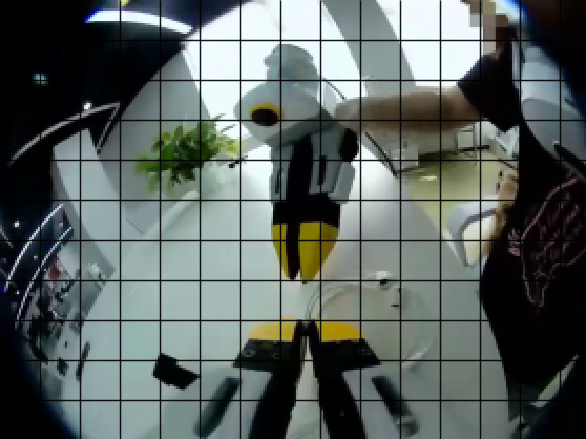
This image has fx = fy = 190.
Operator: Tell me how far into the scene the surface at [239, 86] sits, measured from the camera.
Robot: roughly 1.623 meters
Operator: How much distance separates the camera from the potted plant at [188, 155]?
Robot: roughly 0.596 meters
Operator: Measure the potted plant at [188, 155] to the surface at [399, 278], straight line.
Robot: roughly 0.755 meters
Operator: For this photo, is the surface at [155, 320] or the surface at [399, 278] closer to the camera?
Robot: the surface at [399, 278]
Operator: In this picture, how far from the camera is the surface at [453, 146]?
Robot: roughly 1.761 meters
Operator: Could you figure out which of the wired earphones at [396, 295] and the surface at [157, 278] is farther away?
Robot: the surface at [157, 278]
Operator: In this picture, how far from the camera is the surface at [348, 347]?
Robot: roughly 0.074 meters
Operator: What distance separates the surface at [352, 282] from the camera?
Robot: roughly 0.159 meters
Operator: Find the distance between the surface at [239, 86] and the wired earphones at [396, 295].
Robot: roughly 2.366 meters
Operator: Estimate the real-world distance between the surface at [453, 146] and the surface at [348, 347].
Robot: roughly 2.837 meters
